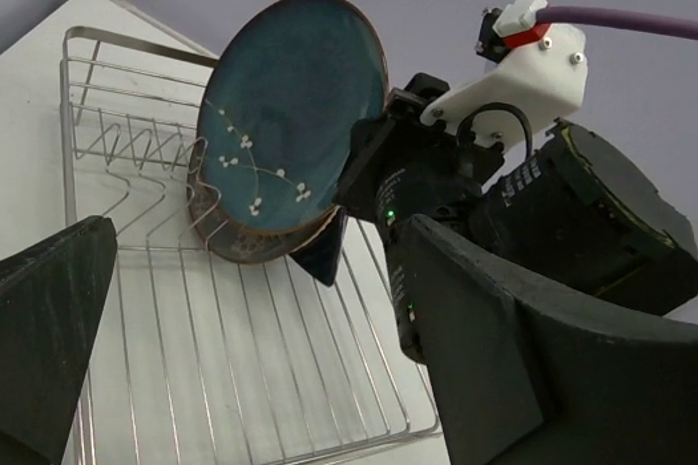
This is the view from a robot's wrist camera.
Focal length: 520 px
Which way to the rack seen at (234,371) from the tool tip, left or right?
left
Checking: how far is the rack from my camera right now (cm)?
around 45.4 cm
